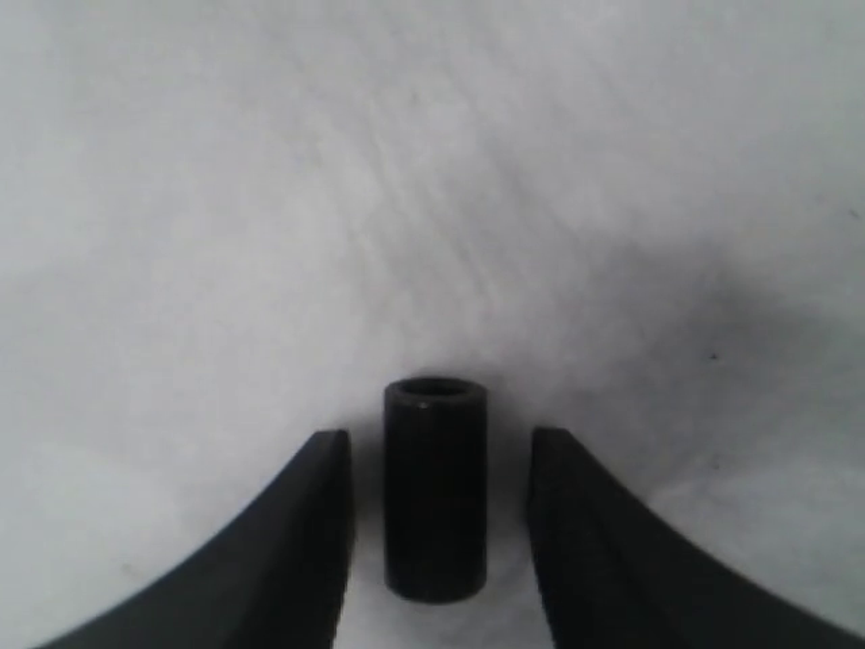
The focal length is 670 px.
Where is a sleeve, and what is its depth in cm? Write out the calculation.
Position in the image: (435, 509)
Opposite edges: (435, 377), (435, 603)
Size in the image = 603 - 377 = 226 px
True size ≈ 3.8 cm
Distance = focal length × true size / size in the image = 670 × 3.8 / 226 = 11.3 cm
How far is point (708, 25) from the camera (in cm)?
11.5
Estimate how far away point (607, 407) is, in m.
0.12
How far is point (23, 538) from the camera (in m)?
0.13
